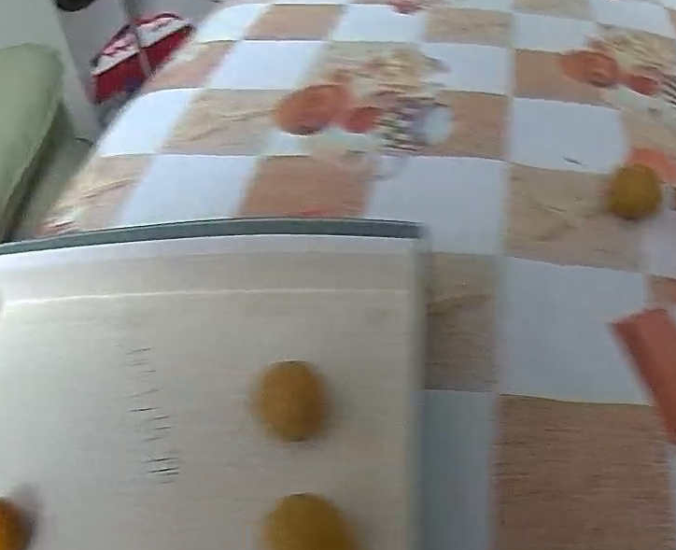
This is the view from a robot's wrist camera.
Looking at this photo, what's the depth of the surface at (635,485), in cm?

16 cm.

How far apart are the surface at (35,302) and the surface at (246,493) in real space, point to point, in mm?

151 mm.

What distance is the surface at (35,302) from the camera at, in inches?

10 in.

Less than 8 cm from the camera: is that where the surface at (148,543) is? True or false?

False.

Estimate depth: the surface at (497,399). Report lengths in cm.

19 cm.

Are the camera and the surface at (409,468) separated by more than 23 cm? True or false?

False.

